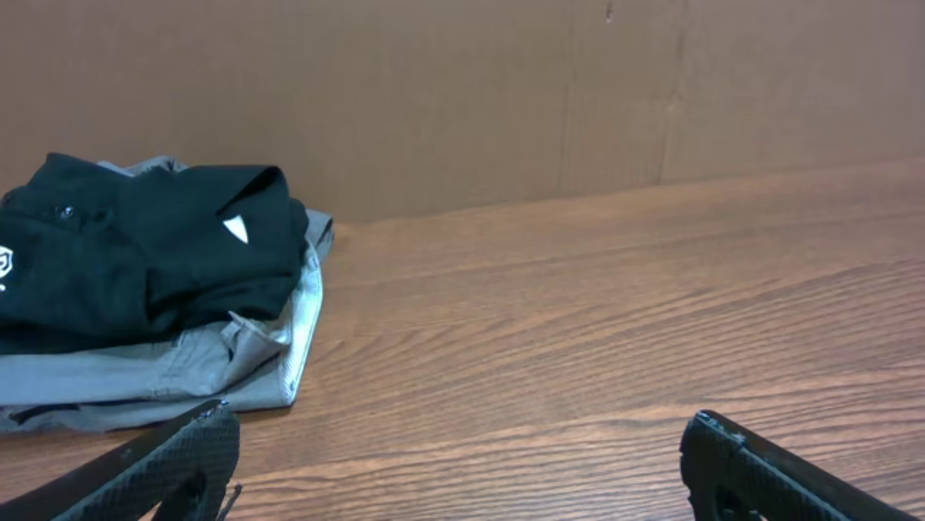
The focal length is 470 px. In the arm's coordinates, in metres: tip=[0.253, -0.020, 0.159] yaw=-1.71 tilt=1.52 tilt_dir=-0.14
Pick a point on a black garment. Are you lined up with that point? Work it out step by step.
Black garment: pixel (133, 269)
Going straight down, the gripper lands: below the image
Offset right in the image: about -0.235 m
Offset up in the image: about 0.214 m
Image right, in the arm's axes = (cos(yaw), sin(yaw)) = (cos(-1.71), sin(-1.71)) = (-0.139, -0.990)
Image up, in the arm's axes = (-sin(yaw), cos(yaw)) = (0.990, -0.139)
Move = offset right * image right + offset up * image up = -0.235 * (-0.139, -0.990) + 0.214 * (0.990, -0.139) = (0.245, 0.203) m
Target = tip + move = (0.253, -0.020) + (0.245, 0.203) = (0.498, 0.183) m
Length of the move = sqrt(0.245^2 + 0.203^2) = 0.318 m
Lined up (within 0.02 m)? 0.318 >= 0.02, so no
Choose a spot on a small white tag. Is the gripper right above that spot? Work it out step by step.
Small white tag: pixel (236, 223)
Going straight down, the gripper lands: below the image
Offset right in the image: about -0.198 m
Offset up in the image: about 0.297 m
Image right, in the arm's axes = (cos(yaw), sin(yaw)) = (cos(-1.71), sin(-1.71)) = (-0.139, -0.990)
Image up, in the arm's axes = (-sin(yaw), cos(yaw)) = (0.990, -0.139)
Move = offset right * image right + offset up * image up = -0.198 * (-0.139, -0.990) + 0.297 * (0.990, -0.139) = (0.322, 0.155) m
Target = tip + move = (0.253, -0.020) + (0.322, 0.155) = (0.575, 0.135) m
Length of the move = sqrt(0.322^2 + 0.155^2) = 0.357 m
Lined up (within 0.02 m)? 0.357 >= 0.02, so no
